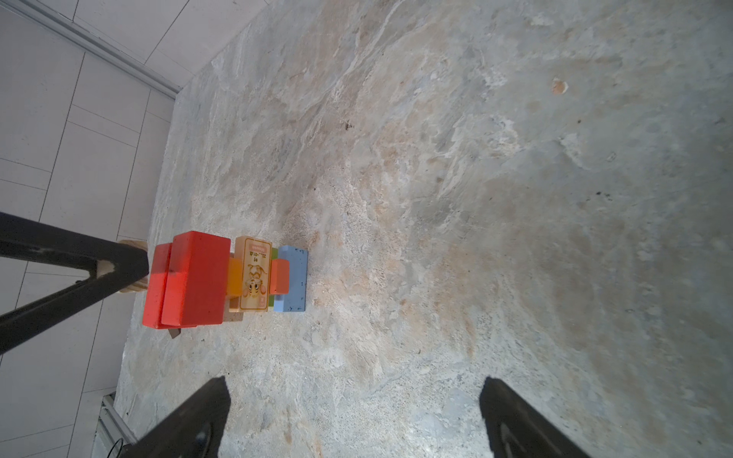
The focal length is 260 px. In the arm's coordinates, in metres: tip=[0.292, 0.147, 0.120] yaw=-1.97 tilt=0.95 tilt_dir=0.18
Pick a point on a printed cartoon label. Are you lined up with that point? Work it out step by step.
Printed cartoon label: pixel (254, 273)
Going straight down, the gripper lands at: (444, 361)
Error right in the image: about -0.134 m
Error up in the image: about 0.064 m
Image right, in the arm's axes = (cos(yaw), sin(yaw)) = (cos(-1.97), sin(-1.97)) = (-0.389, -0.921)
Image up, in the arm's axes = (-sin(yaw), cos(yaw)) = (0.921, -0.389)
Move = error right * image right + error up * image up = -0.134 * (-0.389, -0.921) + 0.064 * (0.921, -0.389) = (0.111, 0.099) m
Goal = tip + move = (0.292, 0.147) + (0.111, 0.099) = (0.403, 0.246) m
Length of the move = sqrt(0.111^2 + 0.099^2) = 0.149 m
Lined up (within 0.02 m)? 0.149 >= 0.02, so no
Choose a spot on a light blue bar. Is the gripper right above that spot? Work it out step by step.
Light blue bar: pixel (293, 277)
Going straight down, the gripper lands at: (444, 361)
Error right in the image: about -0.134 m
Error up in the image: about 0.066 m
Image right, in the arm's axes = (cos(yaw), sin(yaw)) = (cos(-1.97), sin(-1.97)) = (-0.389, -0.921)
Image up, in the arm's axes = (-sin(yaw), cos(yaw)) = (0.921, -0.389)
Move = error right * image right + error up * image up = -0.134 * (-0.389, -0.921) + 0.066 * (0.921, -0.389) = (0.113, 0.098) m
Goal = tip + move = (0.292, 0.147) + (0.113, 0.098) = (0.405, 0.245) m
Length of the move = sqrt(0.113^2 + 0.098^2) = 0.150 m
Lined up (within 0.02 m)? 0.150 >= 0.02, so no
